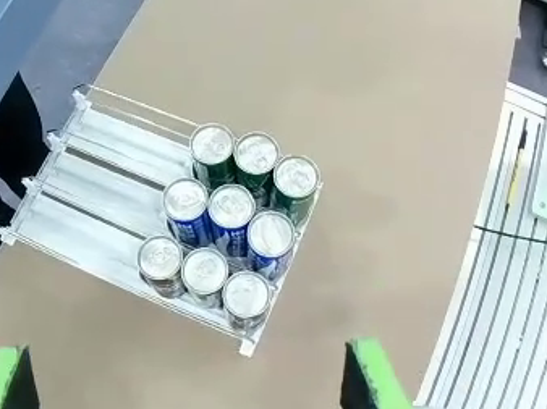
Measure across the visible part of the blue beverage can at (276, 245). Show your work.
True size ≈ 4.6 cm
Endpoints: (250, 245), (292, 245)
Apparent size = 292 - 250 = 42 px
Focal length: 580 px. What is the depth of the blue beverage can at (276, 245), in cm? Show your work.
Depth = focal length * true size / apparent size = 580 * 4.6 / 42 = 63.5 cm
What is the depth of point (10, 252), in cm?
78.5
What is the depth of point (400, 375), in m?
0.67
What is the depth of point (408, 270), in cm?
72.8
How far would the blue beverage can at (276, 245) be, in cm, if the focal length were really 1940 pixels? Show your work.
Depth = focal length * true size / apparent size = 1940 * 4.6 / 42 = 212.5 cm
